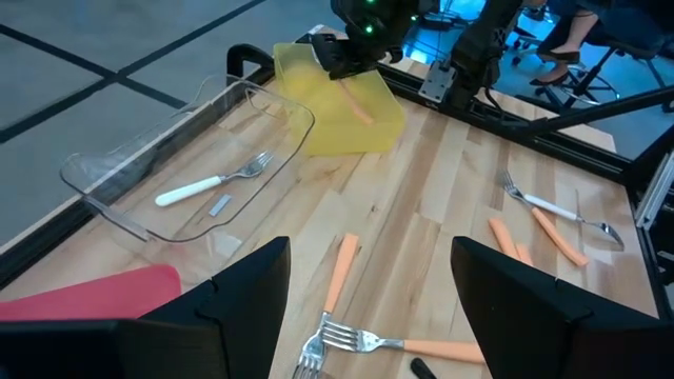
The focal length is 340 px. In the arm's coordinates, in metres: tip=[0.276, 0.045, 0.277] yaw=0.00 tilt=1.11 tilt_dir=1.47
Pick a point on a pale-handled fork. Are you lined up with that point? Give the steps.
Pale-handled fork: at (199, 190)
Going straight down, the gripper lands: below the image
Error right in the image ≈ -0.149 m
Error up in the image ≈ 0.256 m
Image right, in the arm's axes = (cos(yaw), sin(yaw)) = (cos(0.00), sin(0.00)) = (1.000, 0.000)
Image up, in the arm's axes = (-sin(yaw), cos(yaw)) = (0.000, 1.000)
Move = error right × image right + error up × image up = -0.149 × (1.000, 0.000) + 0.256 × (0.000, 1.000) = (-0.149, 0.256) m
New position = tip + move = (0.276, 0.045) + (-0.149, 0.256) = (0.127, 0.301) m
Length of the move = √((-0.149)² + 0.256²) = 0.296 m
Lined up (within 0.02 m)? 0.296 ≥ 0.02, so no
